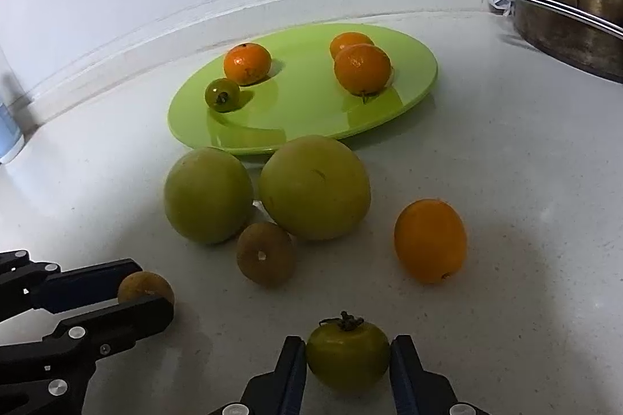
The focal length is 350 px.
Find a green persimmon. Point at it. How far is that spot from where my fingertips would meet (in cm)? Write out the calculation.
Where the fingertips would meet: at (350, 346), depth ~ 12.9 cm
Green persimmon: at (349, 360), depth ~ 11.1 cm
Ahead = object depth - fingertip depth = 11.1 - 12.9 = -1.8 cm
Right of the fingertips ~ -0.1 cm
Down from the fingertips ~ -0.1 cm
Straight-line distance = sqrt(ahead**2 + right**2 + down**2) = sqrt((-1.8)**2 + (-0.1)**2 + (-0.1)**2) = 1.8 cm
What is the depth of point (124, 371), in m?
0.142
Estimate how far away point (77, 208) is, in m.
0.224
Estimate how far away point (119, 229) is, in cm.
20.1
